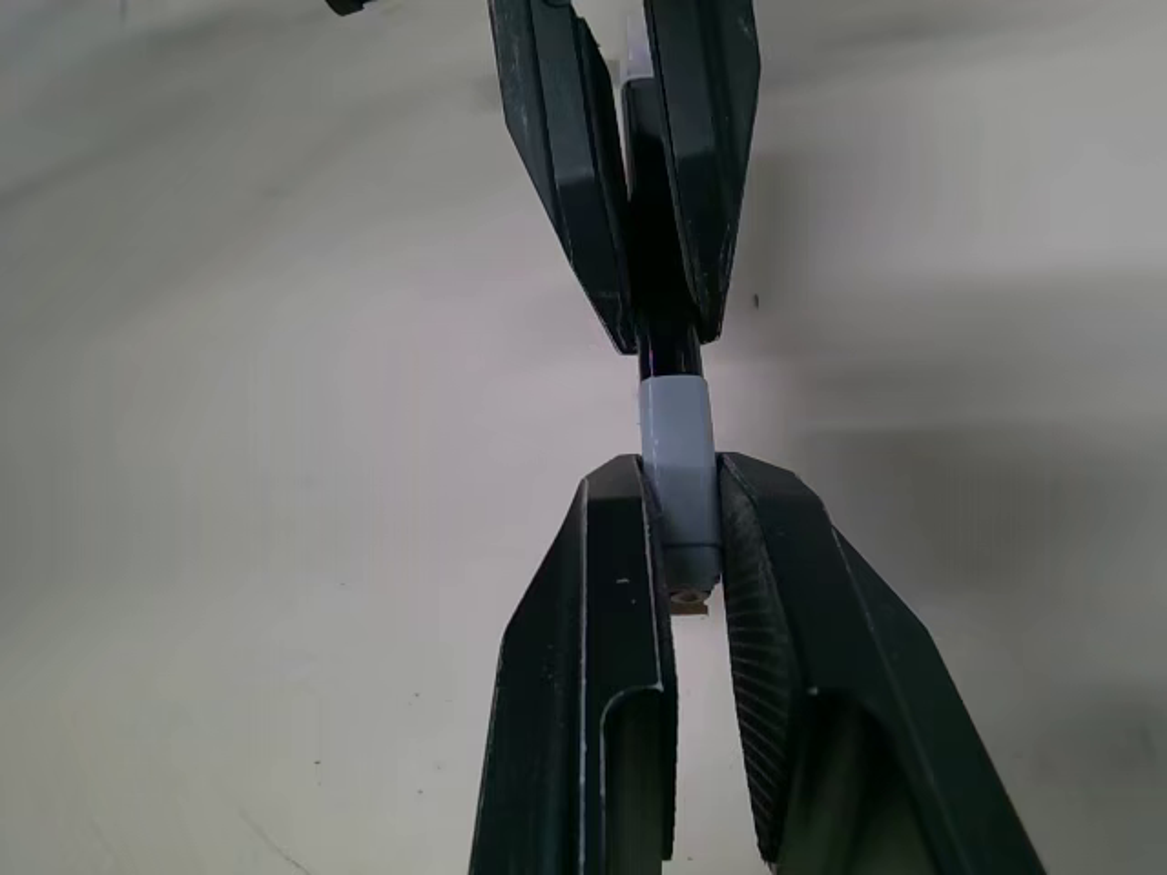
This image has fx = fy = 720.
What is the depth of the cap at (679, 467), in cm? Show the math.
Physical size: about 3.0 cm
Edges: (673, 376), (689, 600)
Apparent size = sqrt((689 - 673)^2 + (600 - 376)^2) = 225 px
Distance from the camera = focal length * physical size / apparent size = 720 * 3.0 / 225 = 9.6 cm
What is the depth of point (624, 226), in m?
0.103
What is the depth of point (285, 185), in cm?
20.9
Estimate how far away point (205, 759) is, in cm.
15.1
